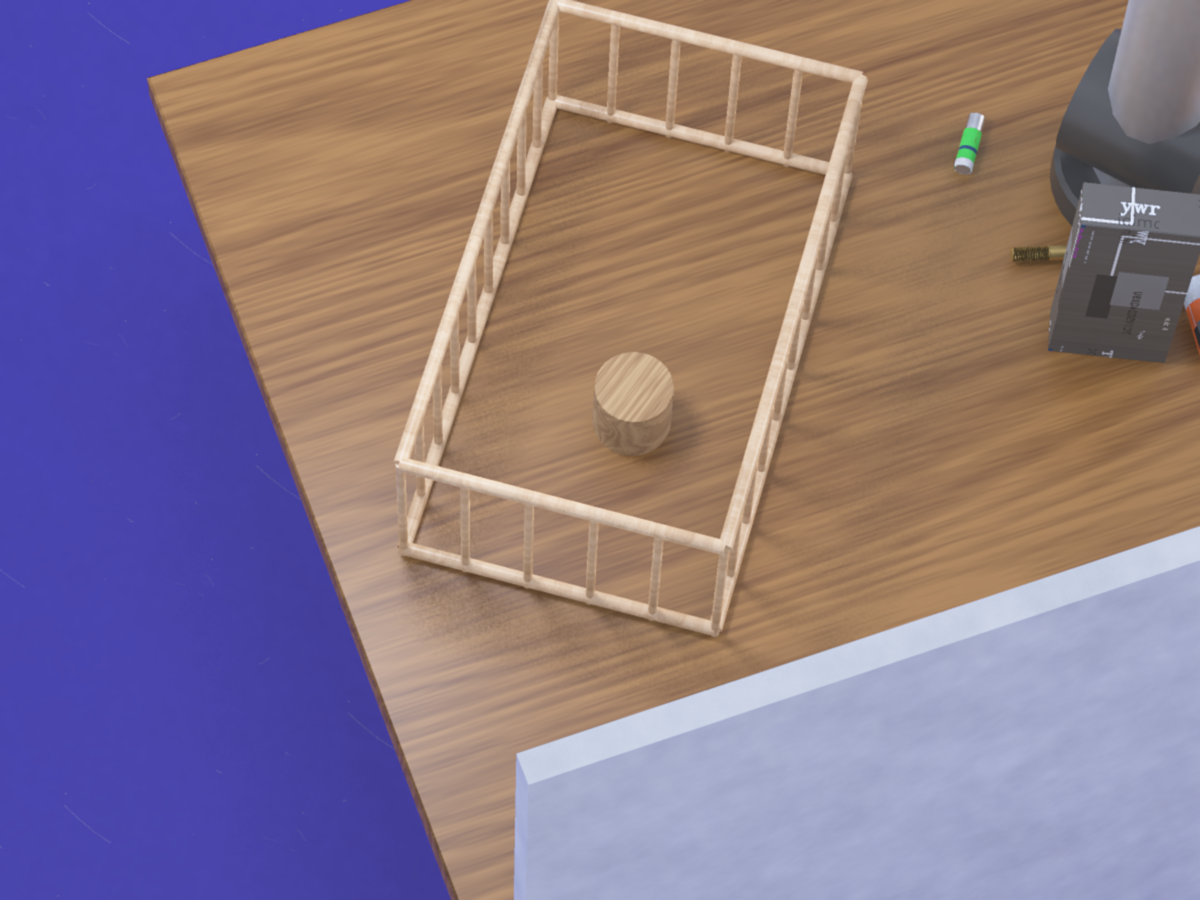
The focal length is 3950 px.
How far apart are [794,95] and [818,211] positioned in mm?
137

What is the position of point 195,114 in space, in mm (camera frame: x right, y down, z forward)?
(-319, -265, 3116)

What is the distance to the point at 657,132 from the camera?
311.2 cm

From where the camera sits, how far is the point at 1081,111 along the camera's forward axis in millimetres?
2994

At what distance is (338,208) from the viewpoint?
3081mm

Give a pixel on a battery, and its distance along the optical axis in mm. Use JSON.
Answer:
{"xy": [969, 143], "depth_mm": 3106}

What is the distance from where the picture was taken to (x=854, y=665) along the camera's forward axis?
88.91 inches

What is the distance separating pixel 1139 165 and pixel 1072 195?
0.083 meters

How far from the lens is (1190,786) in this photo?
2661mm

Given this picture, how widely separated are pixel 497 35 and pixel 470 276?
0.337m

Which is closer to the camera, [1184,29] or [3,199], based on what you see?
[1184,29]

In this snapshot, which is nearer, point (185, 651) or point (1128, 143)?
point (1128, 143)

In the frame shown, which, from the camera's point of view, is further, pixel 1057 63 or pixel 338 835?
pixel 338 835

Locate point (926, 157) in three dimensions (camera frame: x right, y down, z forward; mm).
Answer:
(258, -231, 3116)

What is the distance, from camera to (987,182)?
122.30 inches

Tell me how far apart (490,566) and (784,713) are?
69.1 centimetres

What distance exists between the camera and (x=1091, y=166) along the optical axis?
3.075 meters

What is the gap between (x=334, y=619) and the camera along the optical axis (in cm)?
368.6
